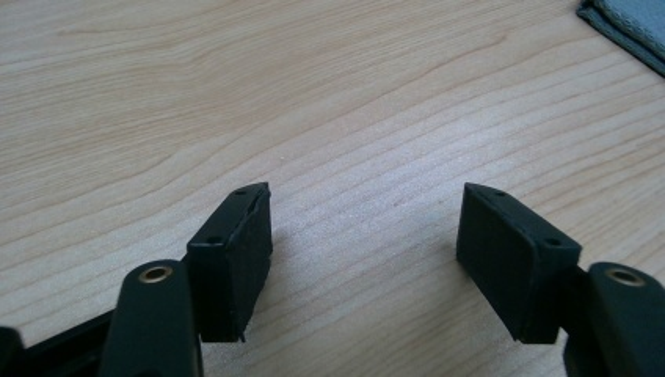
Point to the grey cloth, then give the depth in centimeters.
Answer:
(626,27), 15.7 centimeters

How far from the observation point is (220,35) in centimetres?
16.2

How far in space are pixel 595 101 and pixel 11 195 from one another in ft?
0.737

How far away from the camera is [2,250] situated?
0.108 metres

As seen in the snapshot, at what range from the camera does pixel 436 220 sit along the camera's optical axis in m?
0.112

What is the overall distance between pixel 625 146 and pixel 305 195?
122 mm

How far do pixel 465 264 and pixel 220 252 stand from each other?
0.071 metres

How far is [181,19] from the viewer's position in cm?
16.8

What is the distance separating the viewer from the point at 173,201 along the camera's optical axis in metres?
0.116

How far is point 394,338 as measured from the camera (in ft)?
0.309

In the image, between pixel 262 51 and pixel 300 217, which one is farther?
pixel 262 51

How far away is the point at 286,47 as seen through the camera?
0.157 meters

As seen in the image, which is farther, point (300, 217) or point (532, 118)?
point (532, 118)

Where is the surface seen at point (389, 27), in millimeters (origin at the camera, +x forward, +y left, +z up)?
(164, -28, 78)

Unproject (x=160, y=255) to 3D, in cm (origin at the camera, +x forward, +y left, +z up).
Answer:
(10.7, 5.4, -2.1)

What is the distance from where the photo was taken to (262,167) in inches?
4.86

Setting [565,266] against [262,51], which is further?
[262,51]

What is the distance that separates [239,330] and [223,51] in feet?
0.428
